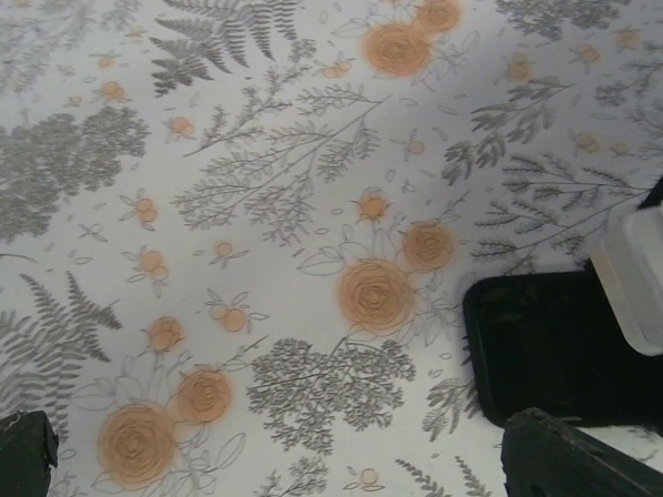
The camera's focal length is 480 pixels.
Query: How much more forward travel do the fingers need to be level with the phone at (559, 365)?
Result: 0.122 meters
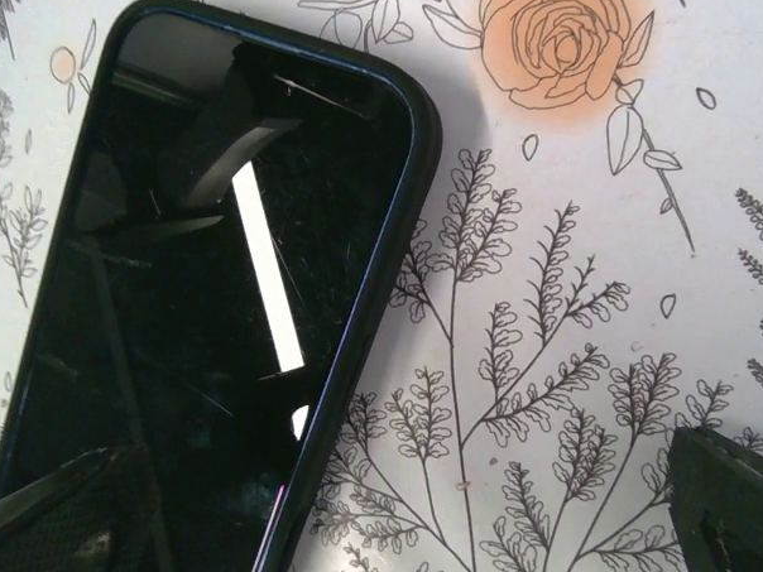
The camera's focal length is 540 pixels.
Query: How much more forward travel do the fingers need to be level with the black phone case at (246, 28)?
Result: 0.043 meters
